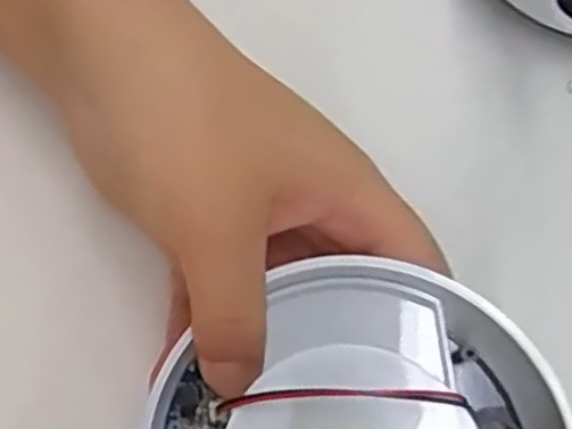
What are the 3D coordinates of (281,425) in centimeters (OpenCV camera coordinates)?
(-0.2, 5.3, 19.7)

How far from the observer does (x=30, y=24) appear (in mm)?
223

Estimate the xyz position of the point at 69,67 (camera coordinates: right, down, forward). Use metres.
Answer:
(-0.060, -0.041, 0.214)

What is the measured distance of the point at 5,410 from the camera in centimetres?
24.4

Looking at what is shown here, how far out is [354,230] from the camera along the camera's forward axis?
0.740 feet

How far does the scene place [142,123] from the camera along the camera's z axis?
0.20 meters

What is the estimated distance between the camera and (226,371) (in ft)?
0.70

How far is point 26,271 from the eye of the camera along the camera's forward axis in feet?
0.83

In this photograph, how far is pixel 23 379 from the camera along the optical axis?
0.25 m

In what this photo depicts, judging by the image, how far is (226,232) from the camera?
7.75 inches

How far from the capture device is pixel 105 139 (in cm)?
21.1
